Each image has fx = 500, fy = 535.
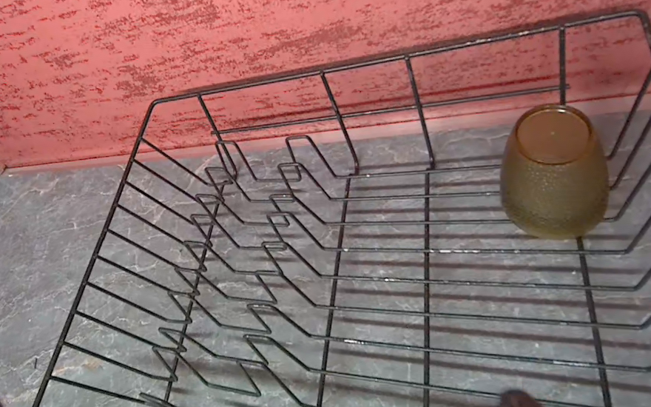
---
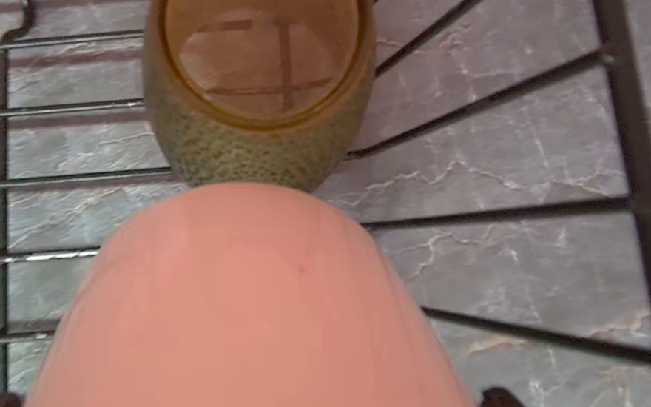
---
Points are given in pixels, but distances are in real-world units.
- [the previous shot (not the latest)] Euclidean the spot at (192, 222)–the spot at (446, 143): 287 mm
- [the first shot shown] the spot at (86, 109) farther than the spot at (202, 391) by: 153 mm
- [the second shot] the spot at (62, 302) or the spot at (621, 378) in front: the spot at (62, 302)
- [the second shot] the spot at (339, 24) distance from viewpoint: 109 mm
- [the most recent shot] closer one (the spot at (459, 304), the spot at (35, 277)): the spot at (35, 277)
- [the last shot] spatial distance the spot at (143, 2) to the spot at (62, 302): 122 mm
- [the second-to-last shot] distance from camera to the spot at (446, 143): 522 mm
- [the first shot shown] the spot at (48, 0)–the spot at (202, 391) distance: 402 mm
